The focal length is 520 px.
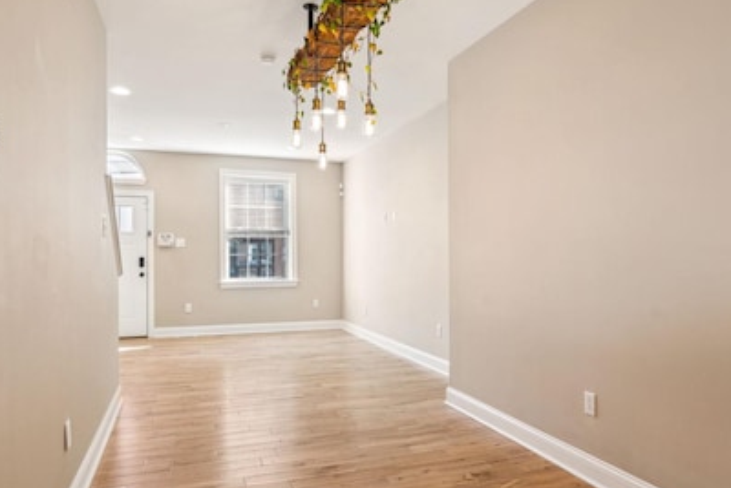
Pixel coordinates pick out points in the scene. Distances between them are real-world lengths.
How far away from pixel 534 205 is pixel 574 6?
42.8 inches

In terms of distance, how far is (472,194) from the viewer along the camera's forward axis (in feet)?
12.2

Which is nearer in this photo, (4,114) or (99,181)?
(4,114)

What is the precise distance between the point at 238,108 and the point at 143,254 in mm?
3310

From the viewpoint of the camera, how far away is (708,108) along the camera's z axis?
6.61ft

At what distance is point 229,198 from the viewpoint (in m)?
8.06

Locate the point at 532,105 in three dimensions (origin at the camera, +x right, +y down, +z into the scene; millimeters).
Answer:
(1004, -826, 3070)

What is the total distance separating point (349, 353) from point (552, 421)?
11.7 ft

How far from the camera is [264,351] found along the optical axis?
6387mm

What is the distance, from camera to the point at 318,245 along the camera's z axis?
8409 millimetres

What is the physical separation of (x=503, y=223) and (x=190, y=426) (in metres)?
2.51

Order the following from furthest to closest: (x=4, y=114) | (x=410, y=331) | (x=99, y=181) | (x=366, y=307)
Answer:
(x=366, y=307), (x=410, y=331), (x=99, y=181), (x=4, y=114)

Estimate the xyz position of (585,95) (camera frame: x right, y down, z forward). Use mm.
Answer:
(1149, -767, 2658)

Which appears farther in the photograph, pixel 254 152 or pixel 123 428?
pixel 254 152

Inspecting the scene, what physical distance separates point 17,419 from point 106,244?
198 centimetres

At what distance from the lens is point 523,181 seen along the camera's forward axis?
315 cm

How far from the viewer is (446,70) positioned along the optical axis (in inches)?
164

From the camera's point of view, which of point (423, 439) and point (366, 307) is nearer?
point (423, 439)

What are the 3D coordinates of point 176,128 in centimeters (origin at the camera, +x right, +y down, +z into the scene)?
(-219, -135, 631)

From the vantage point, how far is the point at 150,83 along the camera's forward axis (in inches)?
183

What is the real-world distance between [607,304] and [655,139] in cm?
81

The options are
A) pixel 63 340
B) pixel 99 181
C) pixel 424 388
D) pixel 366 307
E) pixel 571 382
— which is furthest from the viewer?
pixel 366 307

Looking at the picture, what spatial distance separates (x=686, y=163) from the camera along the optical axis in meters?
2.11
